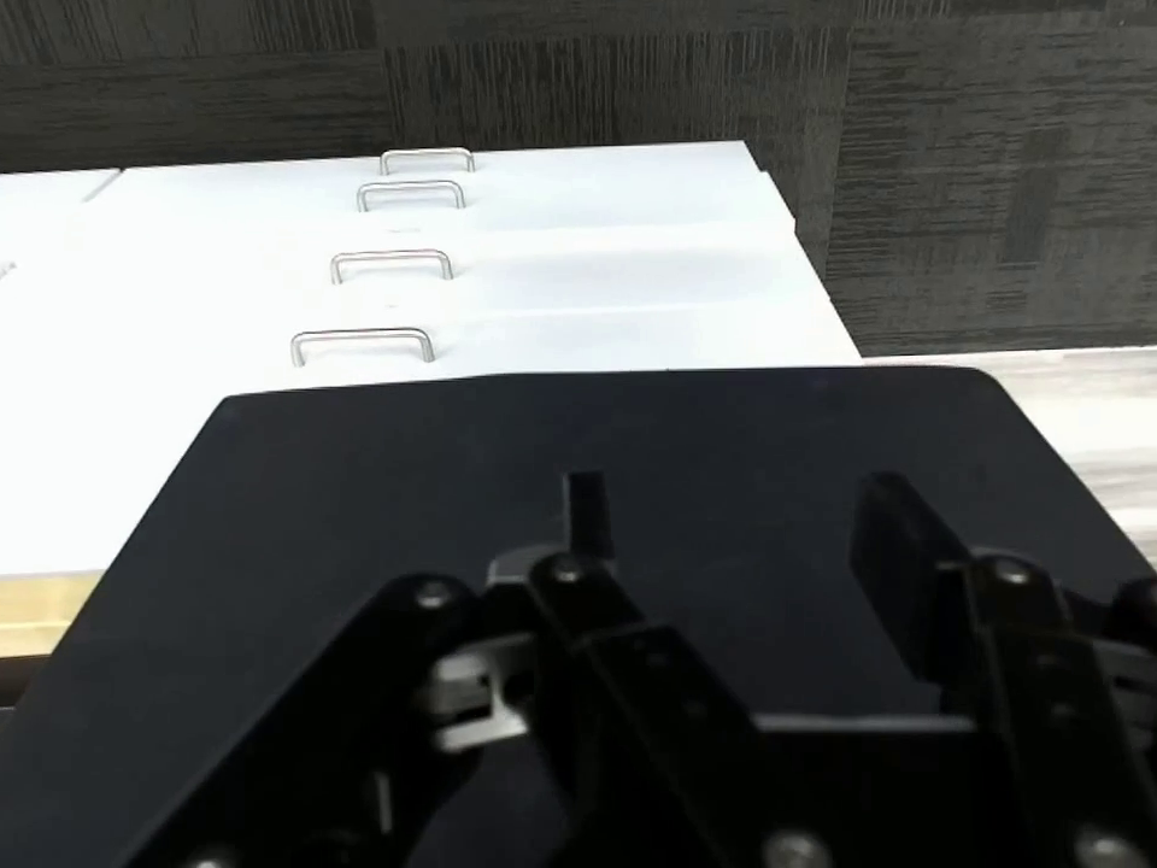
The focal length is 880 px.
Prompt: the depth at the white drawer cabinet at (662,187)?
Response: ~981 mm

